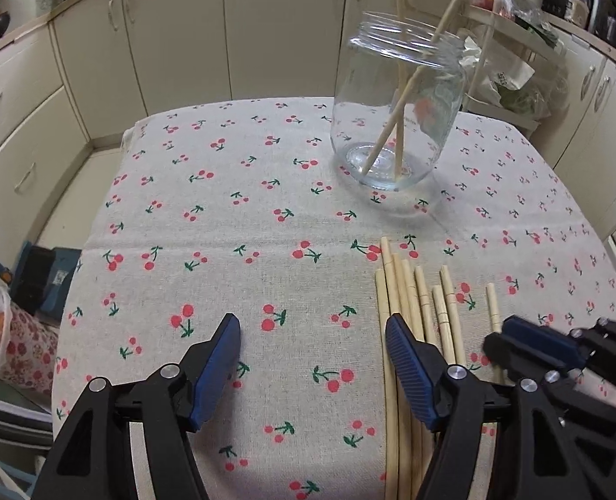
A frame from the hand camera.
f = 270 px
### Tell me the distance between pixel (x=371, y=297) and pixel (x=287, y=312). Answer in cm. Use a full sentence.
The segment joining pixel (x=371, y=297) and pixel (x=287, y=312) has a length of 4.5 cm.

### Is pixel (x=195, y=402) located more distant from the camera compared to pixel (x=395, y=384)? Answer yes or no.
no

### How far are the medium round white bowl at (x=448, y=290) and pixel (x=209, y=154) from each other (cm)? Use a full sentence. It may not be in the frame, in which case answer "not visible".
not visible

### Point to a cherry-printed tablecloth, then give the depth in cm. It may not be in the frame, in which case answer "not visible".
(x=235, y=210), 16.9 cm

